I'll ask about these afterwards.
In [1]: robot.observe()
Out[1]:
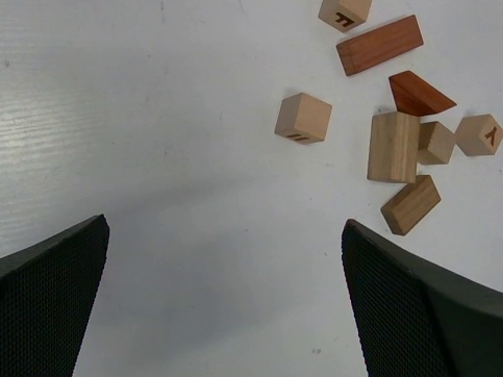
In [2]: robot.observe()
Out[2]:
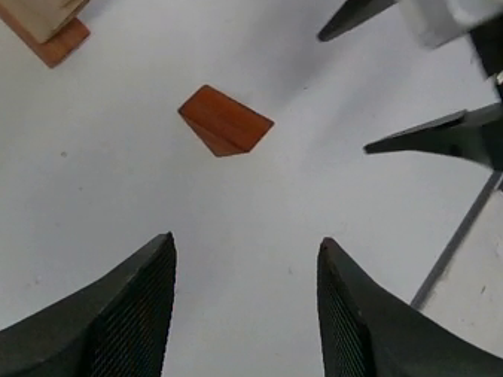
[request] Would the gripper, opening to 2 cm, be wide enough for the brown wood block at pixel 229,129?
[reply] no
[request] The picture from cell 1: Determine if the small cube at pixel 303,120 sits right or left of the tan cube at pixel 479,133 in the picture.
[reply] left
